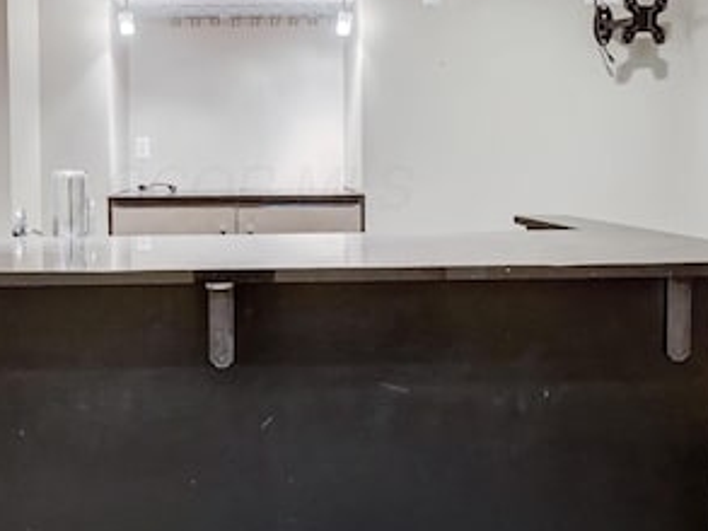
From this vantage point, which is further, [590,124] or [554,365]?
[590,124]

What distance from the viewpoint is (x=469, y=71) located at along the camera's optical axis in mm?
3807

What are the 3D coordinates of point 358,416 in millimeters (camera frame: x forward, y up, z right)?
(1813, -331, 3)

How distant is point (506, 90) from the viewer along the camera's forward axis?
382 cm

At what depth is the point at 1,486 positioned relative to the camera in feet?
5.65

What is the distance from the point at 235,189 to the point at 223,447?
322 centimetres

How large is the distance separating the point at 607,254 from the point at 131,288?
994 mm

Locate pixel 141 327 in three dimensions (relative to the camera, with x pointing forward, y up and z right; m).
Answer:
(1.71, -0.13, -0.47)

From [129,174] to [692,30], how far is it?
3184mm

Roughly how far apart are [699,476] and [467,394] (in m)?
0.57

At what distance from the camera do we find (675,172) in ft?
12.9

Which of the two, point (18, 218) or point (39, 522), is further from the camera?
point (18, 218)

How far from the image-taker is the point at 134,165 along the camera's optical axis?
191 inches

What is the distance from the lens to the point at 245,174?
496 cm

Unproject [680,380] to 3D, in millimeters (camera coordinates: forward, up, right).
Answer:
(1919, -250, 723)

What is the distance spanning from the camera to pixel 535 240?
1.92m

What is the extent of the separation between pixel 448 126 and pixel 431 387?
2231 millimetres

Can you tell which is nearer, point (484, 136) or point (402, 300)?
point (402, 300)

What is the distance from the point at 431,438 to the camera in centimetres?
185

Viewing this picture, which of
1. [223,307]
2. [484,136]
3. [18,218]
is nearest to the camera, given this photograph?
[223,307]

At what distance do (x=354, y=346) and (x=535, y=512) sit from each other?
565mm

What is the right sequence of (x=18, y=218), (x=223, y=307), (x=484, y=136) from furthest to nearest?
(x=484, y=136) → (x=18, y=218) → (x=223, y=307)

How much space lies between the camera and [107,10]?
3998 mm
